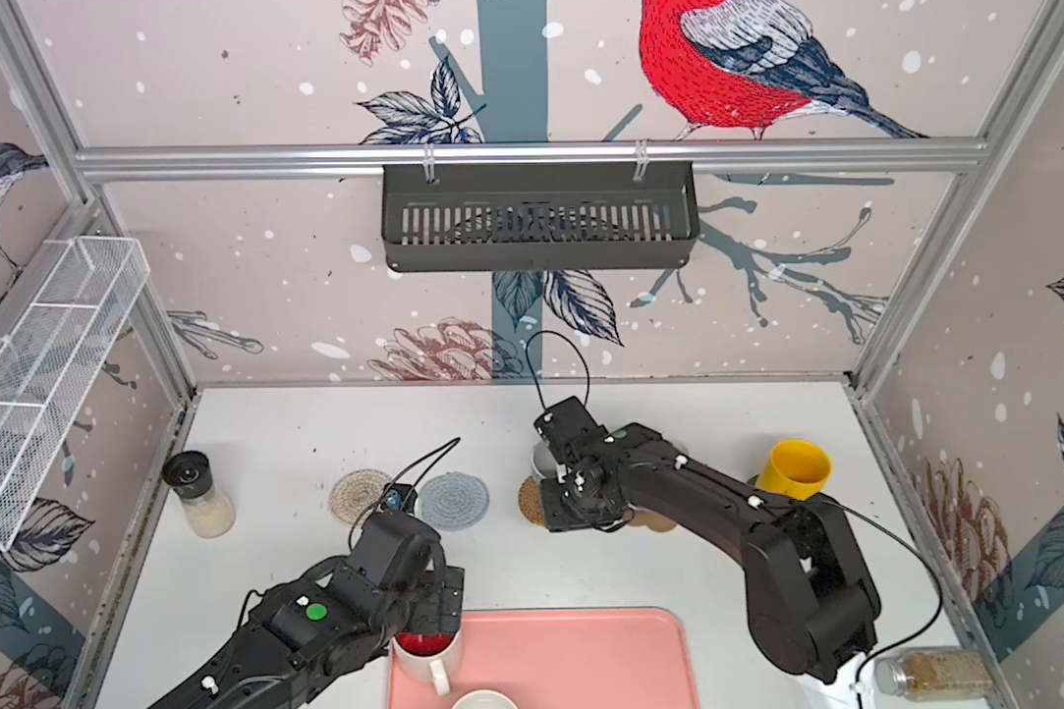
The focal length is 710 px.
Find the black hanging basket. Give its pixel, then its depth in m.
(534, 219), 1.073 m
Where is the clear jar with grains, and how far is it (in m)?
(943, 674), 0.850 m
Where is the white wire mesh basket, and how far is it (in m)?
(96, 280), 0.938 m
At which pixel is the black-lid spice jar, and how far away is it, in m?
(188, 474), 0.974 m
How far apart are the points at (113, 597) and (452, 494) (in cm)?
51.3
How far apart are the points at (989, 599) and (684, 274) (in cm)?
62.6
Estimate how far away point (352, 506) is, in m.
1.072
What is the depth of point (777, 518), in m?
0.599
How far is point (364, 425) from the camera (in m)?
1.178
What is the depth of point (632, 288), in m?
1.146
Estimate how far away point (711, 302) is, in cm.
116.8
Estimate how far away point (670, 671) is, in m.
0.906
